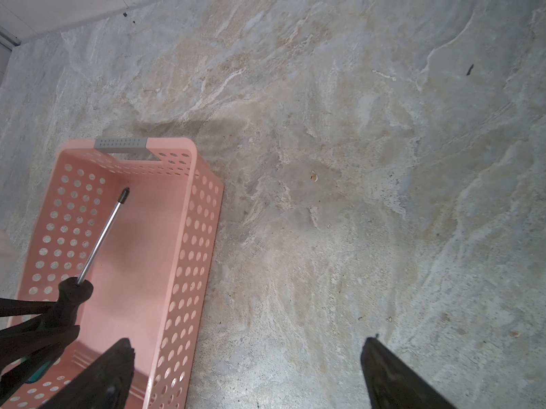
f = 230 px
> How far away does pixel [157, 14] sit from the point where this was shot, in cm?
around 40.9 cm
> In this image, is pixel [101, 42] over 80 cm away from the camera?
no
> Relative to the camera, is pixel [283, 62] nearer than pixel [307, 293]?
no
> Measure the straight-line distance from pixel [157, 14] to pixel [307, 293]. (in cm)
around 51.1 cm
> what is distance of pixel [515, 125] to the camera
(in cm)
around 23.2 cm
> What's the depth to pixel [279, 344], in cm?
around 23.4 cm
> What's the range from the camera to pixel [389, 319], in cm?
around 21.8 cm
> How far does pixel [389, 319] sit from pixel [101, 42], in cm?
around 65.3 cm
